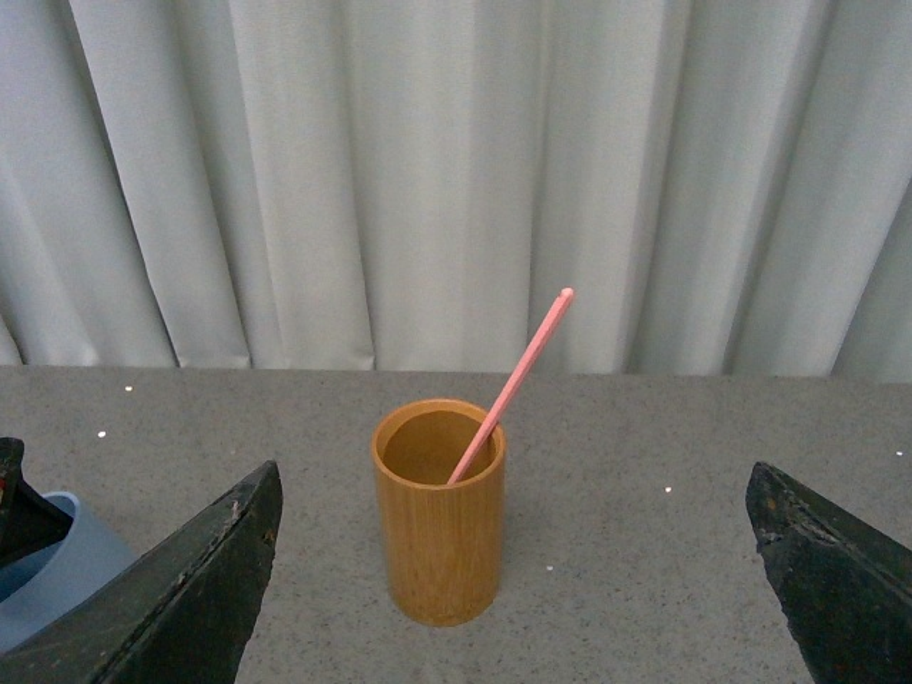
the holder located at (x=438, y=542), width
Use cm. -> 7.5cm
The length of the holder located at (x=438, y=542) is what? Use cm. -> 14.9cm
